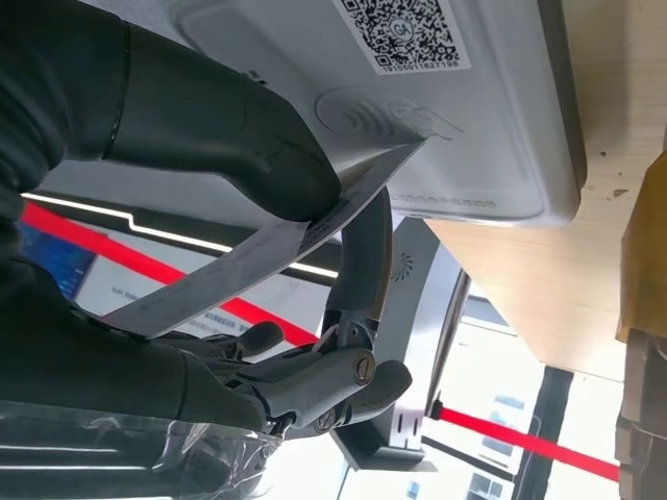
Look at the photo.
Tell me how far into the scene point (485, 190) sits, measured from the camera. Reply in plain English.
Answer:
139 mm, roughly.
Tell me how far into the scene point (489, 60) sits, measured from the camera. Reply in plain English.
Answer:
94 mm, roughly.
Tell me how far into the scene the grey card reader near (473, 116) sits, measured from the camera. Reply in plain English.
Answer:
110 mm, roughly.
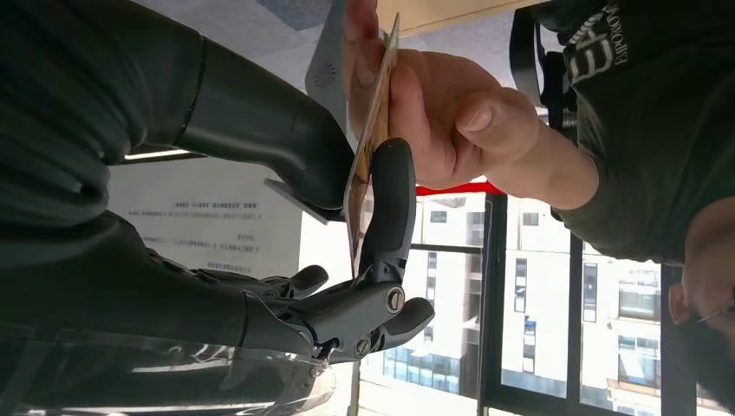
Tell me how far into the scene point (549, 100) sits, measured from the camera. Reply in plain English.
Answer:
1039 mm, roughly.
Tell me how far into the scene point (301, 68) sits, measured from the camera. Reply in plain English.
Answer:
2330 mm, roughly.
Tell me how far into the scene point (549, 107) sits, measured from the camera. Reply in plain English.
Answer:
1035 mm, roughly.
